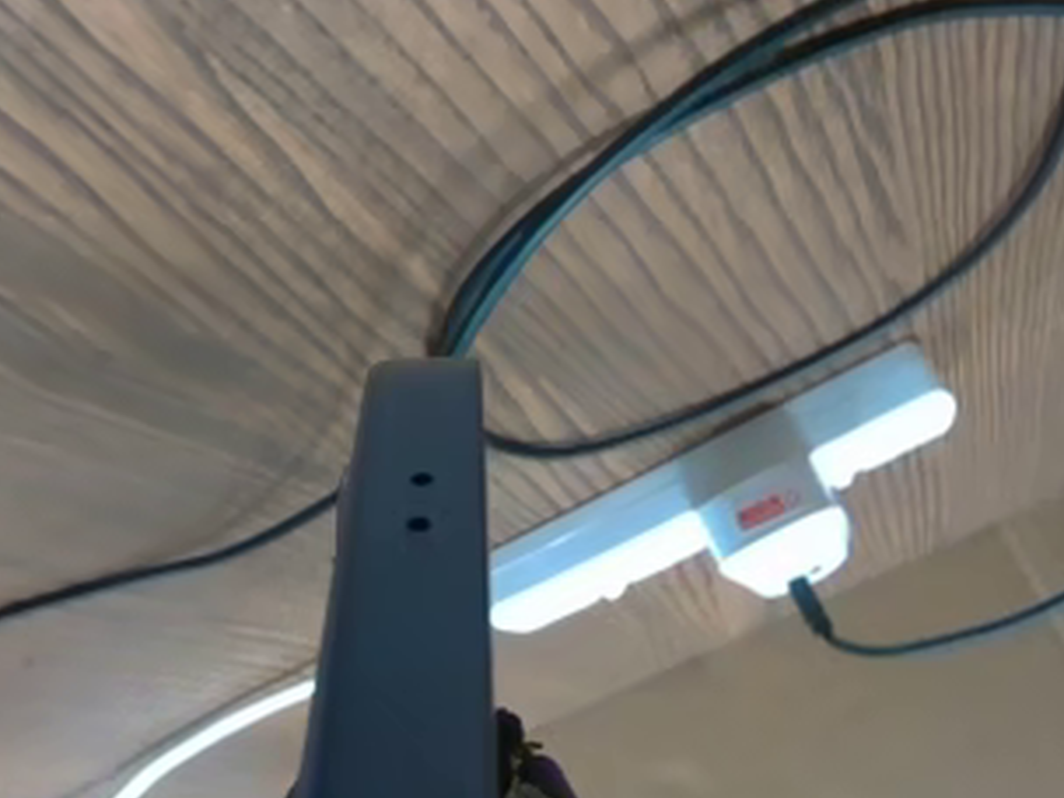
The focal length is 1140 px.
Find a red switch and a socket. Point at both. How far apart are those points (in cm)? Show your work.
Red switch: pixel (761, 516), depth: about 42.4 cm
Socket: pixel (890, 428), depth: about 44.1 cm
Gap across the image: about 6.4 cm
Depth gap = 44.1 - 42.4 = 1.7 cm
Straight-line distance = sqrt(gap across the image^2 + depth gap^2) = sqrt(6.4^2 + 1.7^2) = 6.6 cm
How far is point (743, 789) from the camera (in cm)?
78.6
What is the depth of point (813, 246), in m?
0.35
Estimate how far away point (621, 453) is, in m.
0.43
